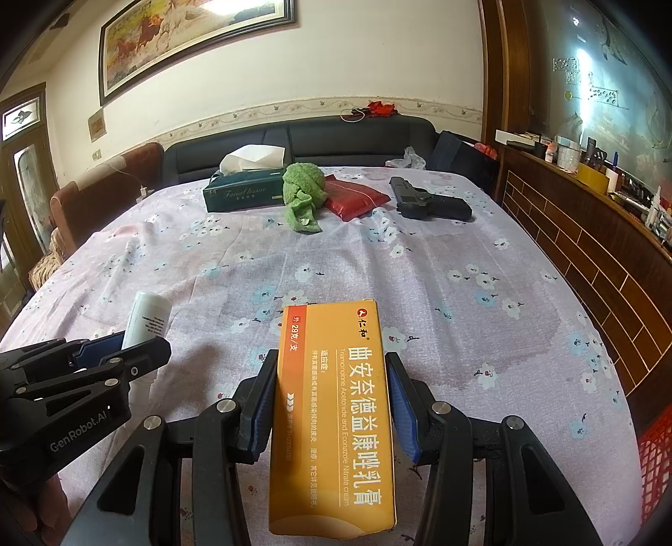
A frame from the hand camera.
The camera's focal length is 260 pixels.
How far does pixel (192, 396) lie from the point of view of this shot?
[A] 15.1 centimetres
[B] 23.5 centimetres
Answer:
A
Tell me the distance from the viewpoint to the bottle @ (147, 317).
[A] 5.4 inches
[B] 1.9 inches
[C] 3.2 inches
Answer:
A
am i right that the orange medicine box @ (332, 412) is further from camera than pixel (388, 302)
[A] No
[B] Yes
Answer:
A
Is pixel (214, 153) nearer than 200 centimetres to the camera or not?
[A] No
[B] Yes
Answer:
B
